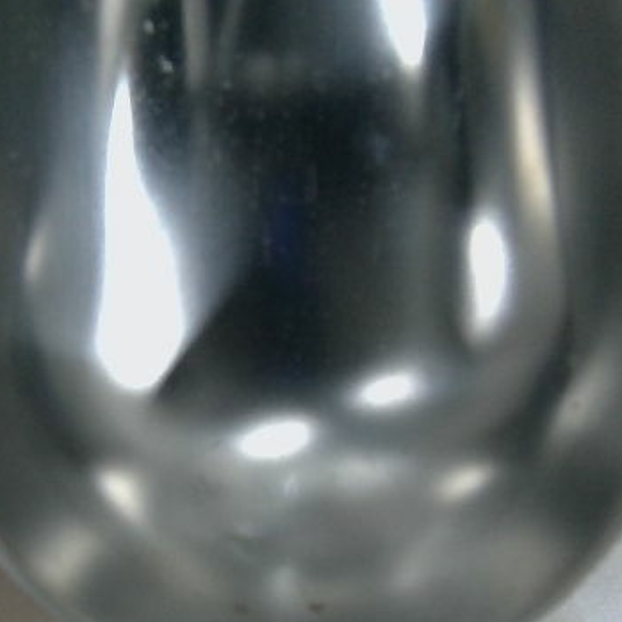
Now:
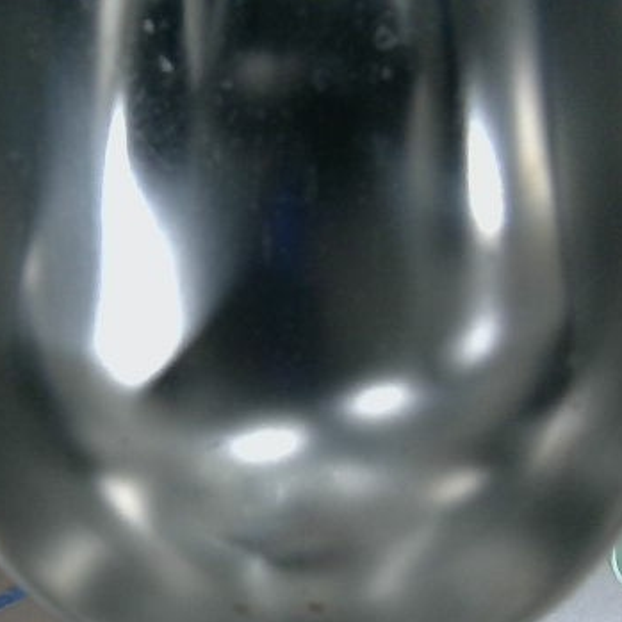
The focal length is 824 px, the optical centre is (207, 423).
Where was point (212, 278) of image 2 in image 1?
moved
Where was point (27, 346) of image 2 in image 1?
moved
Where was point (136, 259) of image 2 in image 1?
moved
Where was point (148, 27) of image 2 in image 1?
moved
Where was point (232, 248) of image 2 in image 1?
moved
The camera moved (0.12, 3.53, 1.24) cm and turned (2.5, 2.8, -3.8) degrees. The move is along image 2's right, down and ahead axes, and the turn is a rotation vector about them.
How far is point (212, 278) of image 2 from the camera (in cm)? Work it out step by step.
Match in image 1: it moved, so can't triangulate
Depth by eye ≈ 8.8 cm
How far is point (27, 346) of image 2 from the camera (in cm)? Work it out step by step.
Match in image 1: it moved, so can't triangulate
Depth by eye ≈ 9.1 cm
